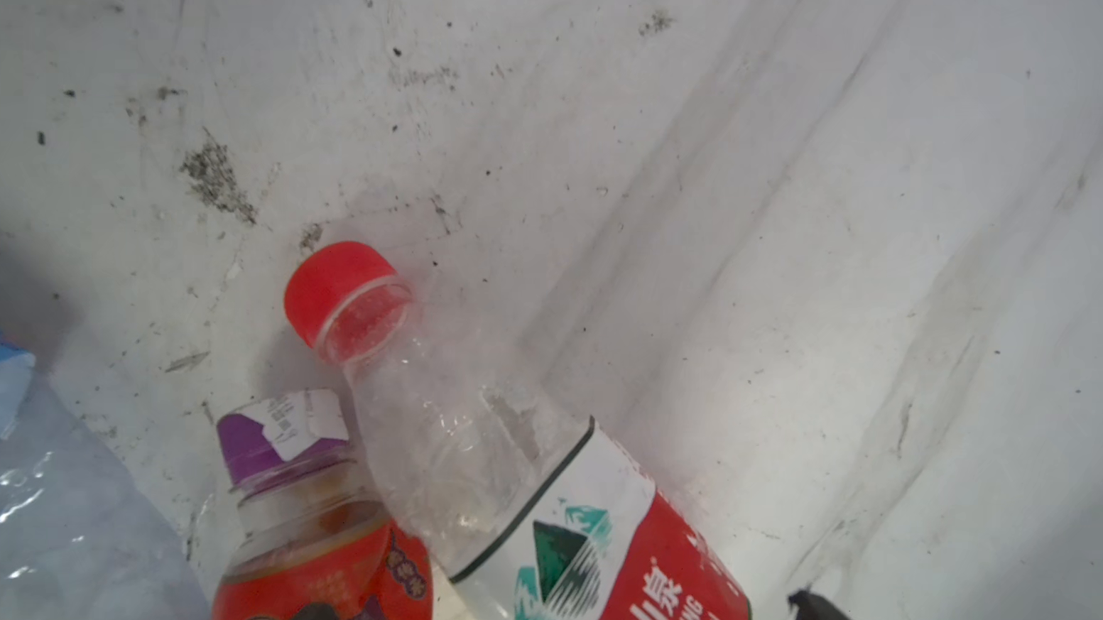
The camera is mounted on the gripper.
Q: Relative to the bottle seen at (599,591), which way is the purple cap seen at (287,429) in the photo: right or left?
A: left
Q: What vertical direction in the picture is the bottle from the purple cap seen at (287,429), up or down?
A: down
Q: Would the purple cap seen at (287,429) turn out too wide for fingers spreading to 30 mm?
A: no
